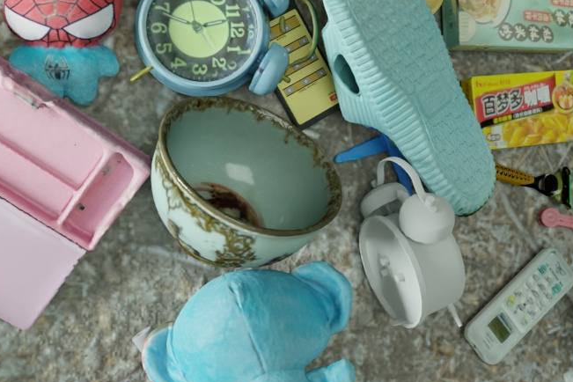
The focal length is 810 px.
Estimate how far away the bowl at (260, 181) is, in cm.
67.4
